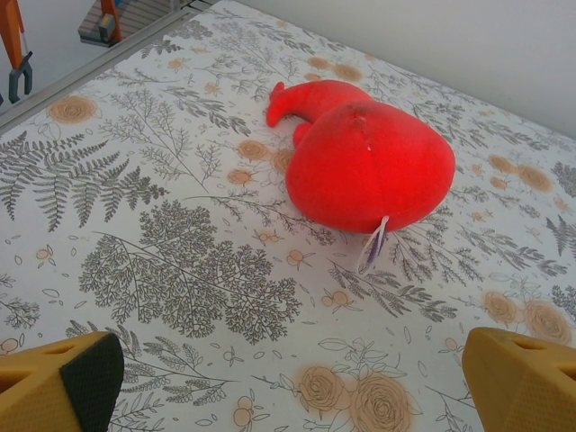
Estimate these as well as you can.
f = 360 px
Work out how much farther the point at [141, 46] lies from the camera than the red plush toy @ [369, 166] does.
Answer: 189 millimeters
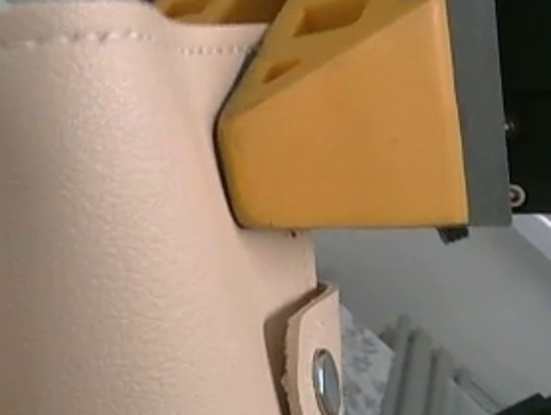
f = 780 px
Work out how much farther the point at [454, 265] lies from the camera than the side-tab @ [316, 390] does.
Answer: 678 millimeters
